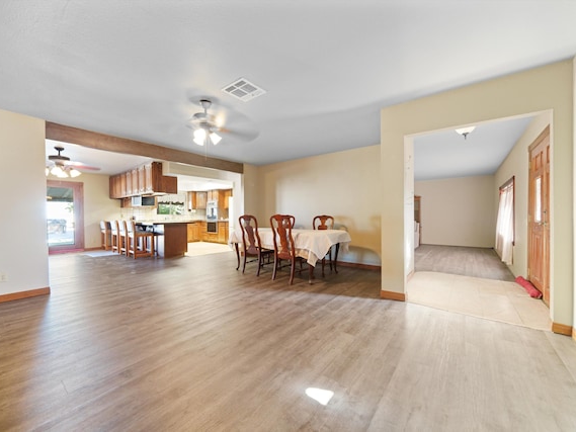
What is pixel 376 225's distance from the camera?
192 inches

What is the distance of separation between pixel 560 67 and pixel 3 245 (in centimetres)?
619

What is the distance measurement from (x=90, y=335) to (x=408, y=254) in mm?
3839

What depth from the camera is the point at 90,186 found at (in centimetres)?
756

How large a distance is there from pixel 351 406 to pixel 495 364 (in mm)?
1151

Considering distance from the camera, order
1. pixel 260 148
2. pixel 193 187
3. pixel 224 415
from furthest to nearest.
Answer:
pixel 193 187, pixel 260 148, pixel 224 415

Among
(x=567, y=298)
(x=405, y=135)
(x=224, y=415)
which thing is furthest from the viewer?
(x=405, y=135)

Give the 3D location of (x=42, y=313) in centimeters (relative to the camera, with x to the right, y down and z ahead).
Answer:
(-268, 106, 264)

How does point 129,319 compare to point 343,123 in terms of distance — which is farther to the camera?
point 343,123

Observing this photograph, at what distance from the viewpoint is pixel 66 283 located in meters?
3.79

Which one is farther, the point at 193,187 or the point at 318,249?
the point at 193,187

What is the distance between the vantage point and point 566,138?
209cm

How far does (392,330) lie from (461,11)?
96.9 inches

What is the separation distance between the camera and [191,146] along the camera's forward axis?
4.79 meters

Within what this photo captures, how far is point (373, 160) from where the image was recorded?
191 inches

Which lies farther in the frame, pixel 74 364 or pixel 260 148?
pixel 260 148

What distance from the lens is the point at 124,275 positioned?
14.1 ft

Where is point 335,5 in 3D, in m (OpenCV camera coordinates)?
(0.30, -1.34, 1.55)

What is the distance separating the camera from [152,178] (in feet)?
19.7

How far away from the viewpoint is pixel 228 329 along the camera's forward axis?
2.26 metres

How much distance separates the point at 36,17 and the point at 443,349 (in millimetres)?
3709

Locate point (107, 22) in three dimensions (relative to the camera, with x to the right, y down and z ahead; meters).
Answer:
(-1.21, -1.30, 1.63)

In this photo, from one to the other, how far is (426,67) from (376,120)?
4.28 feet
